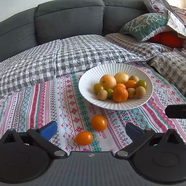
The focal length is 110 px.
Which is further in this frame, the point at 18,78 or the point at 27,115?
the point at 18,78

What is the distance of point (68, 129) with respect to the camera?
0.768 feet

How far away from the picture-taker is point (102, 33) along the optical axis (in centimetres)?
81.4

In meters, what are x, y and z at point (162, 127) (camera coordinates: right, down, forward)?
(0.167, 0.081, 0.205)

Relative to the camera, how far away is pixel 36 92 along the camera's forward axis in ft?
1.153

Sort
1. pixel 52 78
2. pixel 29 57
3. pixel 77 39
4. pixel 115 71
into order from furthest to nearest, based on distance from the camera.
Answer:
pixel 77 39, pixel 29 57, pixel 52 78, pixel 115 71

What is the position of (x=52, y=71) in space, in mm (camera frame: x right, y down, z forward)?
(-156, -85, 383)

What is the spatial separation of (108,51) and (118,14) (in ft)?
2.011

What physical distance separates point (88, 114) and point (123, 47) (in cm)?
48.7

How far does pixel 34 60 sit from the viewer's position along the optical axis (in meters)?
0.416

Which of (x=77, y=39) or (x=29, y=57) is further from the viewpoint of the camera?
(x=77, y=39)

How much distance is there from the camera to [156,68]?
375 millimetres

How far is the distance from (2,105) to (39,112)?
0.214 m

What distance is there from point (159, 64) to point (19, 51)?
990 mm

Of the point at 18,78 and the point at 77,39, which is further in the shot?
the point at 77,39

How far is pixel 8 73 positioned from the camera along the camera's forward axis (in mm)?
378

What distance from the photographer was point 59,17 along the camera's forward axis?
2.196 ft

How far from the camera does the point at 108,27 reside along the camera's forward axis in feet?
2.555

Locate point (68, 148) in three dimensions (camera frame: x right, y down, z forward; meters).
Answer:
(-0.051, 0.116, 0.199)

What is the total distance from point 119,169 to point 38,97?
1.146 ft

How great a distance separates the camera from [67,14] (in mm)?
668

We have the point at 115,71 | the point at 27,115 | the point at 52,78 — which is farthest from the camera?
the point at 52,78

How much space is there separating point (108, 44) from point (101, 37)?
0.265 meters
